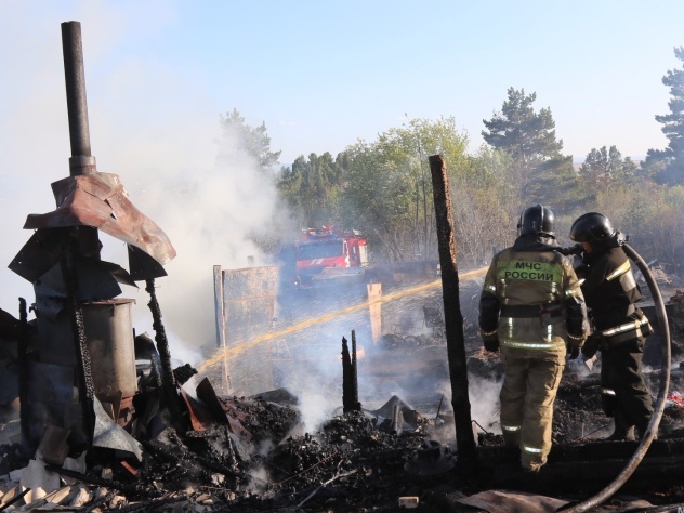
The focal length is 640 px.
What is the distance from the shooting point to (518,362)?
4876 mm

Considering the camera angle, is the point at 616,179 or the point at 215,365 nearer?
the point at 215,365

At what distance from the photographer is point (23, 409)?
20.4ft

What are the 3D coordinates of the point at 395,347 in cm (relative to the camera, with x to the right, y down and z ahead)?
(123, 210, 1459)

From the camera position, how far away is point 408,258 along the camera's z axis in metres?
37.3

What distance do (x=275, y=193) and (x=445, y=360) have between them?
31.0 m

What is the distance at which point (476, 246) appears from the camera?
30.1 m

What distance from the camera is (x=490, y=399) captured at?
815 cm

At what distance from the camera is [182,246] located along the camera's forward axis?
26.7m

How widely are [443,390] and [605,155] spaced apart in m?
62.9

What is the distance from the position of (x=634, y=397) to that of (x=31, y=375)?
220 inches

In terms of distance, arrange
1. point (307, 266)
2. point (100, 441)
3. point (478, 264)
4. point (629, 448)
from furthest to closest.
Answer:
point (478, 264), point (307, 266), point (100, 441), point (629, 448)

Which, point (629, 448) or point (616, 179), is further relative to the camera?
point (616, 179)

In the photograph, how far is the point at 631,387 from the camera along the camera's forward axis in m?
5.23

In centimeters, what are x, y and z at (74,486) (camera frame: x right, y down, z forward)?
(-221, 190, 534)

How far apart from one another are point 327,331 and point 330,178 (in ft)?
170

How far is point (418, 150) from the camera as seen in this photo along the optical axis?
1539 inches

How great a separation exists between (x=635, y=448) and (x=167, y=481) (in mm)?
3846

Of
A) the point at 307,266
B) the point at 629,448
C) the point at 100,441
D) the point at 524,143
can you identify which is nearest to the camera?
the point at 629,448

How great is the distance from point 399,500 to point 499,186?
36769 mm

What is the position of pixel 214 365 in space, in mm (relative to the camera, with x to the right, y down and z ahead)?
(-2410, 2064, 12174)

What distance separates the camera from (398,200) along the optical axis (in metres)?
39.8
